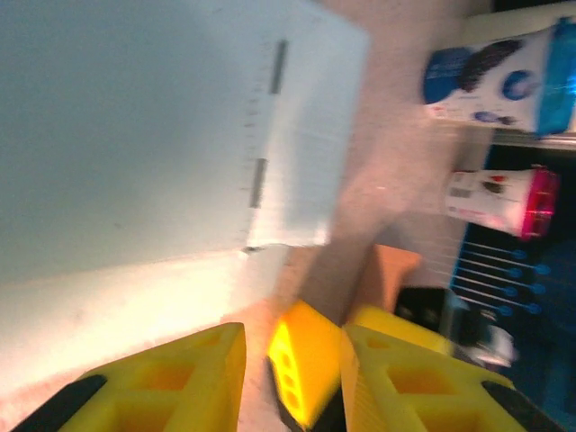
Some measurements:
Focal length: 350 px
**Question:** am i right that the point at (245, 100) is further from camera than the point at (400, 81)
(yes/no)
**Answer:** no

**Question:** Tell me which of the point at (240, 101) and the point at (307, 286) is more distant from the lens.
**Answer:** point at (307, 286)

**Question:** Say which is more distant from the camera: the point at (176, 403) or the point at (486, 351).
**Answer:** point at (486, 351)

